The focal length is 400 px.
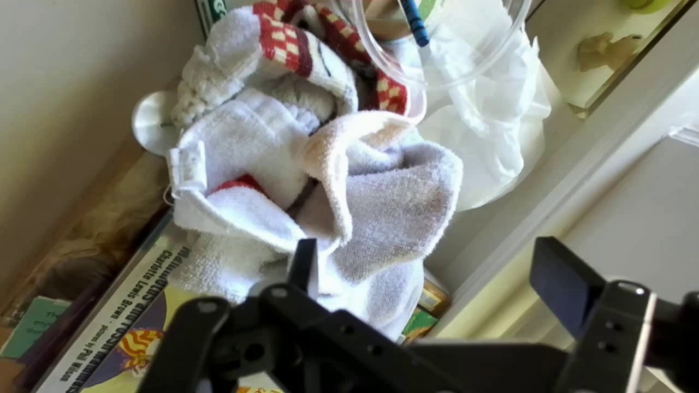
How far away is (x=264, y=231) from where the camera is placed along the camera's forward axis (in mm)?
195

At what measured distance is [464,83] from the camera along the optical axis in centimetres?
30.5

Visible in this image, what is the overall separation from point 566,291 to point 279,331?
96mm

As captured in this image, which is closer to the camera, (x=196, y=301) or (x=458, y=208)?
(x=196, y=301)

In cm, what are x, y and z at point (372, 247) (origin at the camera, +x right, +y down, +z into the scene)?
(1.1, 2.7, 22.5)

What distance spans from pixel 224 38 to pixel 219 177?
70mm

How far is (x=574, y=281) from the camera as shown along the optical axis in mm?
130

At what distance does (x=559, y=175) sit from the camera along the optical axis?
381 millimetres

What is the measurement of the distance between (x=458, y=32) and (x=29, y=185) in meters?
0.307

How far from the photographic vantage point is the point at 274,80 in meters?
0.213

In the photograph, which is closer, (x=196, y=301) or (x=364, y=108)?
(x=196, y=301)

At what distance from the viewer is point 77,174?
253 millimetres

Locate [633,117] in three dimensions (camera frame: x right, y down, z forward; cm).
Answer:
(24.4, -7.2, 34.8)

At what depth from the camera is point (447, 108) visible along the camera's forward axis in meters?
0.323

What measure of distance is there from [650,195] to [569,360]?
0.332 m

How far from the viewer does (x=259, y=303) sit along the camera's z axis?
11.3 cm

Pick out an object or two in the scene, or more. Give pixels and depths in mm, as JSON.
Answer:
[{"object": "crumpled white towel", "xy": [392, 219], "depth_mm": 227}, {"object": "white crumpled bag", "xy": [485, 126], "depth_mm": 312}, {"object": "book", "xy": [110, 322], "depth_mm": 256}]

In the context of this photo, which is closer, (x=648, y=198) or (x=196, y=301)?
(x=196, y=301)
